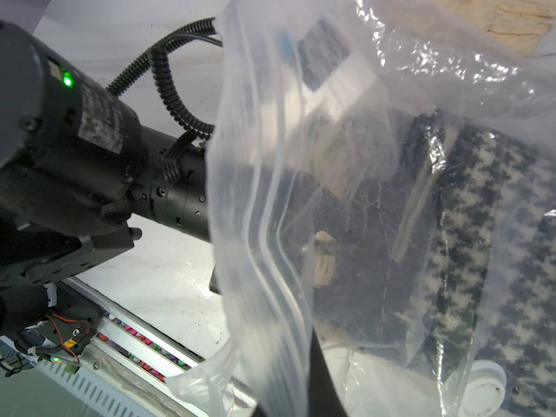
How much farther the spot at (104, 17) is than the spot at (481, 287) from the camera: 0.239 meters.
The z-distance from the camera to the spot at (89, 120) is 0.111 meters.
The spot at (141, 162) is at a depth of 0.150 meters.
